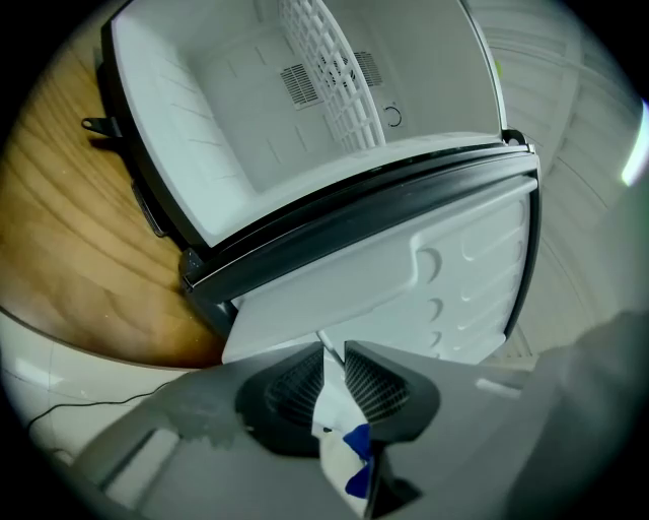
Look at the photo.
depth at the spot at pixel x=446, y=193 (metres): 0.094
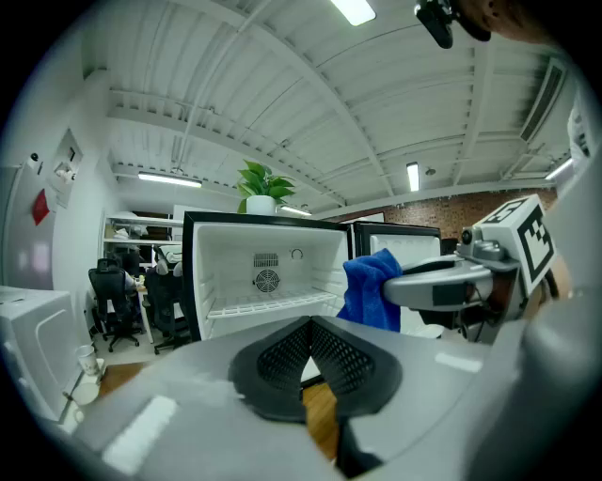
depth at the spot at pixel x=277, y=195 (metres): 0.418
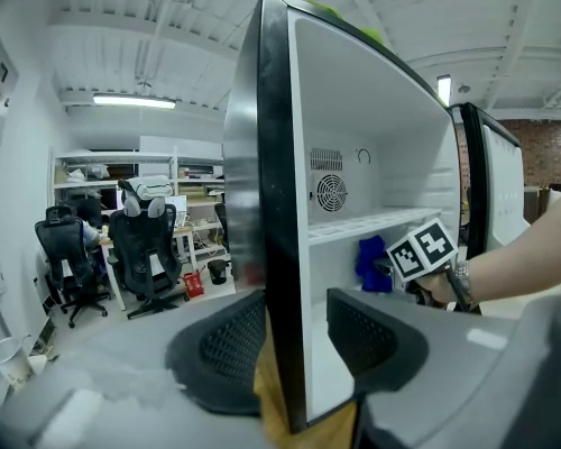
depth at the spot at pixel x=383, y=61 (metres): 0.116
